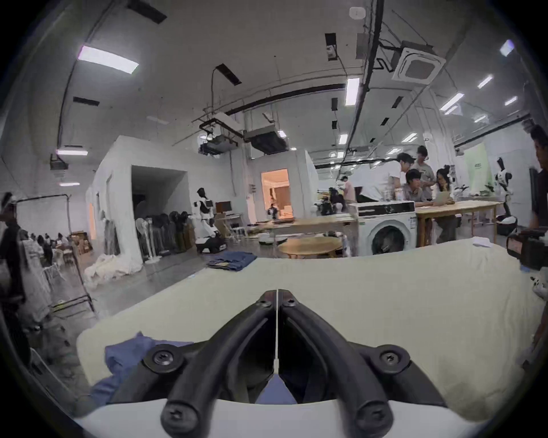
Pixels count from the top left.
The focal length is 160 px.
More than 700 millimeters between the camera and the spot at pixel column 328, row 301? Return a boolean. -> False
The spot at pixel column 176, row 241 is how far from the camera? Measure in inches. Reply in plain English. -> The spot at pixel column 176, row 241 has a depth from the camera of 167.4 inches.
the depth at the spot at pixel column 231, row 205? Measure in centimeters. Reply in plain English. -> The spot at pixel column 231, row 205 lies at roughly 618.3 centimeters from the camera.
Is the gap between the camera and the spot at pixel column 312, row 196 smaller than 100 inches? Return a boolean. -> False
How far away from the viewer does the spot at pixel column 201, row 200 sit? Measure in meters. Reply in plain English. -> The spot at pixel column 201, row 200 has a depth from the camera of 3.524 meters.
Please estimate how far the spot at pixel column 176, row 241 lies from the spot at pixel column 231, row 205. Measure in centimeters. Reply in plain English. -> The distance of the spot at pixel column 176, row 241 from the spot at pixel column 231, row 205 is about 258.5 centimeters.
